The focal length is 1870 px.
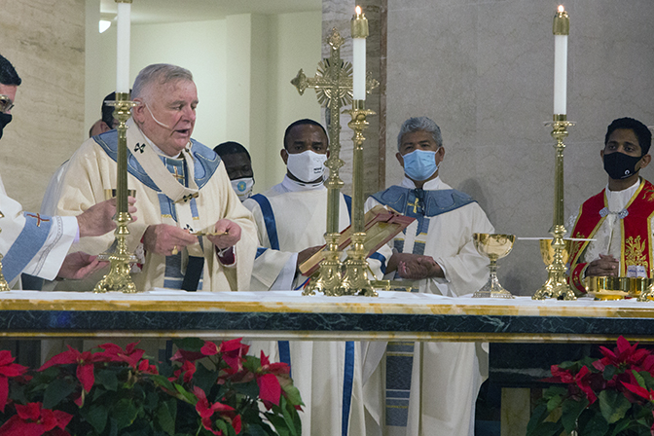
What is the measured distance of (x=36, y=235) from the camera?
257 inches

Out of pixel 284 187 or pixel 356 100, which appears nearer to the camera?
pixel 356 100

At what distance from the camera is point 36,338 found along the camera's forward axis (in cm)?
517

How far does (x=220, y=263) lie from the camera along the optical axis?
26.7ft

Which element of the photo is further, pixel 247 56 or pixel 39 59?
pixel 247 56

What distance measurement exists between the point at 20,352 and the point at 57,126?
12.1m

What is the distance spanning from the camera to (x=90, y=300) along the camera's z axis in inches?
205

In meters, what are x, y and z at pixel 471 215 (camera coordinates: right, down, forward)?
(0.90, -0.02, 11.60)

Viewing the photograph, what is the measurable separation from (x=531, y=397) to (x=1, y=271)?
1.70m

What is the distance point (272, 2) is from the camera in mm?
22330

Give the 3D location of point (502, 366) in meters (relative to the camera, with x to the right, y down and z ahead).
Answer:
(0.53, 0.45, 5.68)

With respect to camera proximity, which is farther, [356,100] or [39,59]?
[39,59]

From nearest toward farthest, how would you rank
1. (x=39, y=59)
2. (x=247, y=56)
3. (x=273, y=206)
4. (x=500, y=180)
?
(x=273, y=206), (x=500, y=180), (x=39, y=59), (x=247, y=56)

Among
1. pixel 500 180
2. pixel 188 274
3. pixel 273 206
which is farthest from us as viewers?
pixel 500 180

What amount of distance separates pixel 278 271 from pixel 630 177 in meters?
2.70

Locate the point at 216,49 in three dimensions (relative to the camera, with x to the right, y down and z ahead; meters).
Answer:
(-1.49, -2.27, 25.18)

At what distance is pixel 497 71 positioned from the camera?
13288 millimetres

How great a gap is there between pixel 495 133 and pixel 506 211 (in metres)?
0.56

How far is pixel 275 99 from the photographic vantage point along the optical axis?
78.2 feet

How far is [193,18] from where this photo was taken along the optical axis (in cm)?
2493

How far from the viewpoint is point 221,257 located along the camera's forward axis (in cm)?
803

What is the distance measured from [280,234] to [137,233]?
2650mm

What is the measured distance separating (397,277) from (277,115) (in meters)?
13.2
